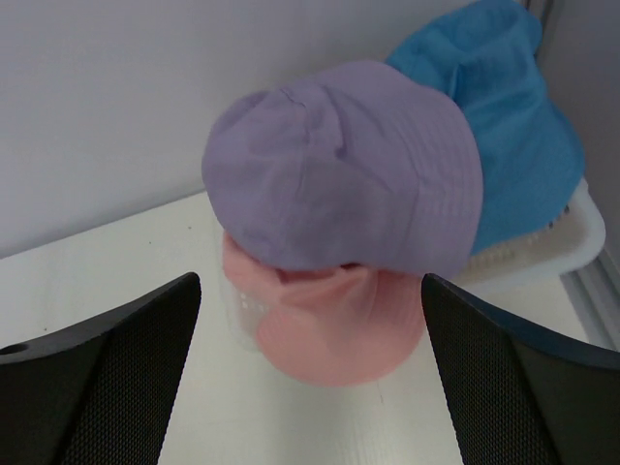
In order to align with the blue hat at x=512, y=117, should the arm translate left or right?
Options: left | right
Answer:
right
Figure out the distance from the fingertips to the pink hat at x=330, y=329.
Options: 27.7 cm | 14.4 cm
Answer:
14.4 cm
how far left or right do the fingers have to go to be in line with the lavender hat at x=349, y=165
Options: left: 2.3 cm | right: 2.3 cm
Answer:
right: 2.3 cm
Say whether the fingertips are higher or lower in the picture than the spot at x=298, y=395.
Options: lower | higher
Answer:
higher
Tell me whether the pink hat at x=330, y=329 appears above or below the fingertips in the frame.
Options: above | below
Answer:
below
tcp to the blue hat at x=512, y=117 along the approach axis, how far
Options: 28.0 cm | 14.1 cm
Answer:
14.1 cm
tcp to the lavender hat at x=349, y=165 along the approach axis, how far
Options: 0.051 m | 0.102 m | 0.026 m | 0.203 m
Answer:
0.102 m
